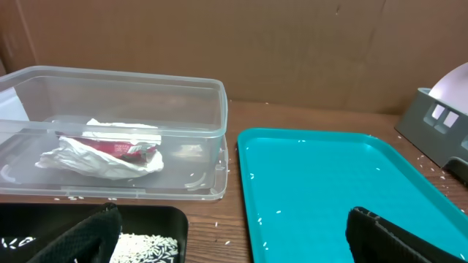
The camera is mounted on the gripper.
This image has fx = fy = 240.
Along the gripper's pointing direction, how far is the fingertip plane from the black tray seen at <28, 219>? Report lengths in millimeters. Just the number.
103
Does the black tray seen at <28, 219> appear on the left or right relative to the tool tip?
left
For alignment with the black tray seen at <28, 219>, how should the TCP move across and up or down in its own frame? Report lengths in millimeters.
left 207, down 111
